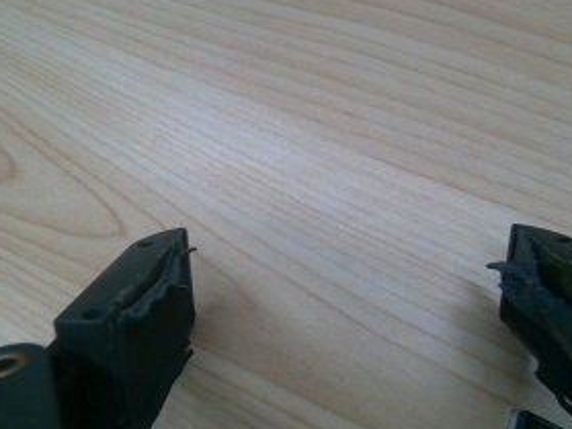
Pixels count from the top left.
Query: I'd like the distance from the camera to the point at (101,136). I need it in inches.
Result: 5.4 inches.
Query: I want to know how far the point at (554,345) is from the camera. I need it in inches.
Result: 2.8 inches.
Query: Given 6 inches, is the point at (253,384) nearer the camera than that? Reply YES or NO.
Result: YES.
Query: Estimate how far from the lens the point at (314,31) is. I need it in inches.
Result: 6.2 inches.
Query: how far past the point at (568,329) is the point at (72,237), depth-wise
I need it in inches.
Result: 2.0 inches.
Query: How far does the point at (554,345) sit from the point at (314,31) in inches?
Result: 5.0 inches.
Query: How far away from the viewer does the point at (464,118) sit in inches?
Result: 5.4 inches.
